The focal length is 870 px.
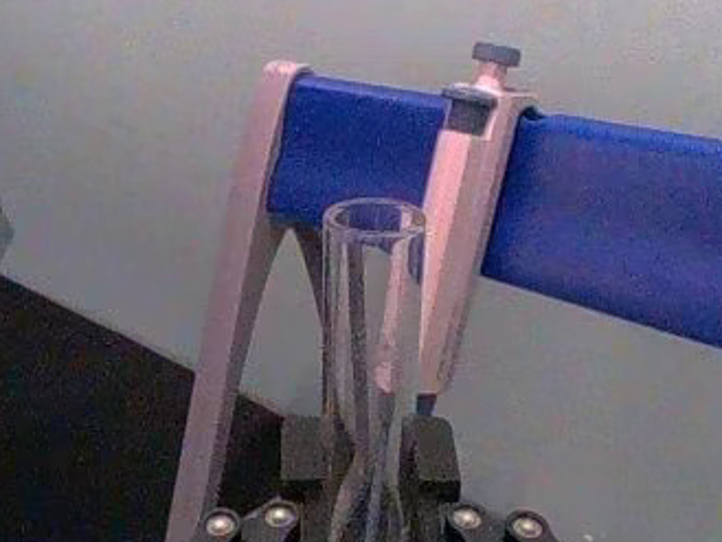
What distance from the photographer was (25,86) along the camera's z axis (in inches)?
29.89

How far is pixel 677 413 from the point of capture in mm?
456

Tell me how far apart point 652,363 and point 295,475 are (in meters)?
0.35

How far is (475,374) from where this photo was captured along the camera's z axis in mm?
528

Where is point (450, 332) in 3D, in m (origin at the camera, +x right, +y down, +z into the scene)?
(0.034, 0.023, 0.338)

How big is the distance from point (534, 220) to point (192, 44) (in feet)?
1.19

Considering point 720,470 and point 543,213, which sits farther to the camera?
point 720,470

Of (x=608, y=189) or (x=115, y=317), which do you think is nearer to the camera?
(x=608, y=189)

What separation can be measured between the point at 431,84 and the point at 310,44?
0.10 metres

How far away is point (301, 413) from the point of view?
0.64 meters

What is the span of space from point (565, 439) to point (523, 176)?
0.22 metres

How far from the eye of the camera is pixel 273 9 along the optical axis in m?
0.55

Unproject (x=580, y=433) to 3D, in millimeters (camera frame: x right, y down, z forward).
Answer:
(120, 88, 494)

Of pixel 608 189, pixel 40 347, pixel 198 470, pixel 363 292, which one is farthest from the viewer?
pixel 40 347

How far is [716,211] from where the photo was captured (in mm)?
295

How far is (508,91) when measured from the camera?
326mm

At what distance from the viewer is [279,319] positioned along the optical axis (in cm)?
62.9

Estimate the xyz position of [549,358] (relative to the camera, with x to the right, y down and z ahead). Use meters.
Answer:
(0.104, 0.048, 0.493)

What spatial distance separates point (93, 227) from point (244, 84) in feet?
0.79

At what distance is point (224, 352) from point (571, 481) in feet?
0.70

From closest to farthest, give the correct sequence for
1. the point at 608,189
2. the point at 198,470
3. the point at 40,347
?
the point at 608,189 < the point at 198,470 < the point at 40,347

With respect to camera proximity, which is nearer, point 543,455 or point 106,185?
point 543,455

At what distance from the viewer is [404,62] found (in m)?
0.50
